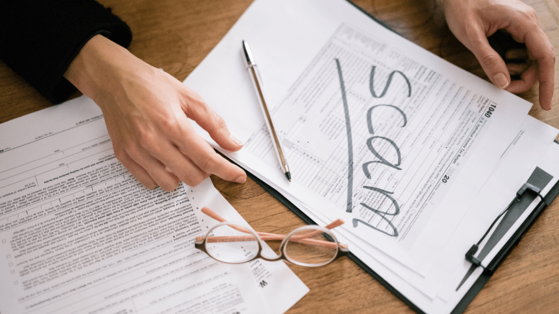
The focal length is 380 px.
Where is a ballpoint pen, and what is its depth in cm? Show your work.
Location: (265, 109)
Endpoints: (243, 40), (289, 181)
Size in the image = sqrt((289 - 243)^2 + (181 - 40)^2) = 148 px
Physical size ≈ 14.7 cm
Distance = focal length * physical size / size in the image = 380 * 14.7 / 148 = 37.7 cm
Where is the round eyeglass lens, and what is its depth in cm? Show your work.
Location: (232, 244)
Endpoints: (206, 240), (259, 248)
Size in the image = sqrt((259 - 206)^2 + (248 - 240)^2) = 54 px
Physical size ≈ 4.5 cm
Distance = focal length * physical size / size in the image = 380 * 4.5 / 54 = 31.7 cm
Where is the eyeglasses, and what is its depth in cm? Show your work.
Location: (253, 244)
Endpoints: (195, 240), (348, 248)
Size in the image = sqrt((348 - 195)^2 + (248 - 240)^2) = 153 px
Physical size ≈ 12.9 cm
Distance = focal length * physical size / size in the image = 380 * 12.9 / 153 = 32.0 cm
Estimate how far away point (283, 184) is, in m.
0.344
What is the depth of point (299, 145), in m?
0.359
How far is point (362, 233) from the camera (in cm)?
32.4
